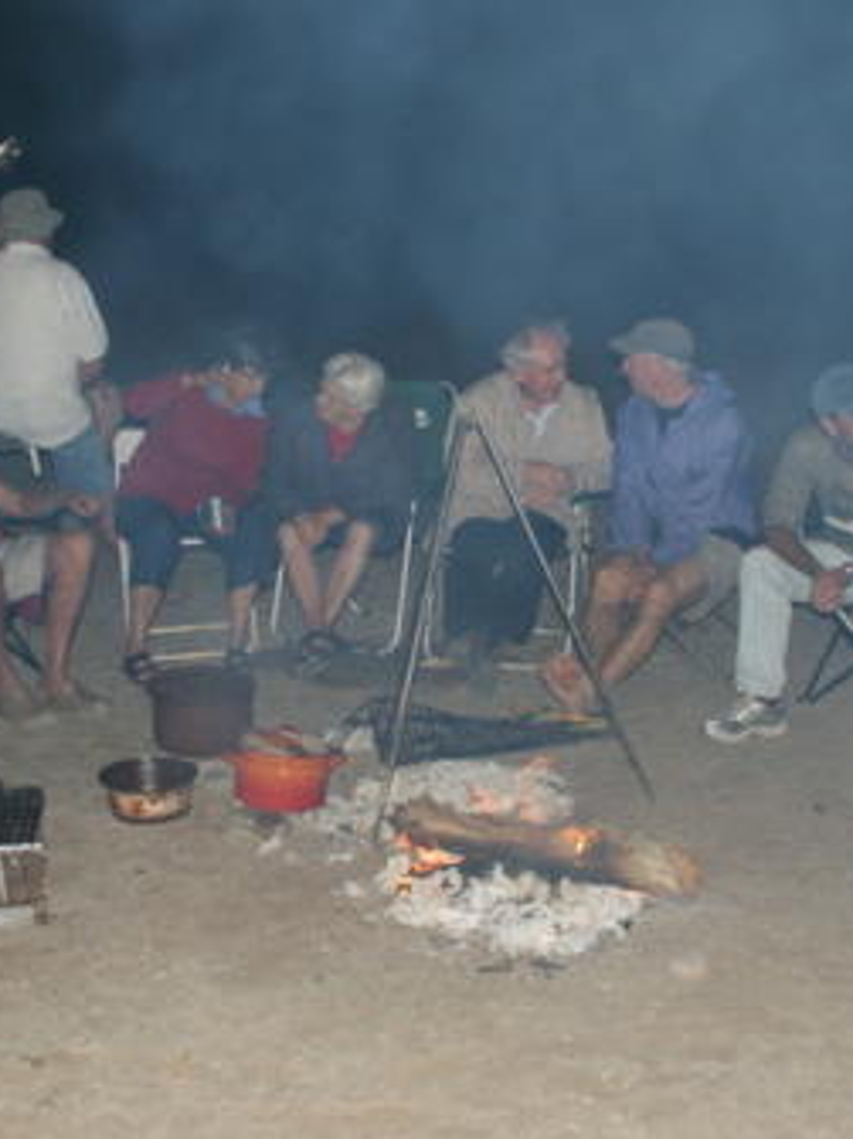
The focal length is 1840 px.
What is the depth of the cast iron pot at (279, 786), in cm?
507.4
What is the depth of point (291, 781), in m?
5.00
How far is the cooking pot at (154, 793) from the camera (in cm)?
496.3
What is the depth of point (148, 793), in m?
4.91
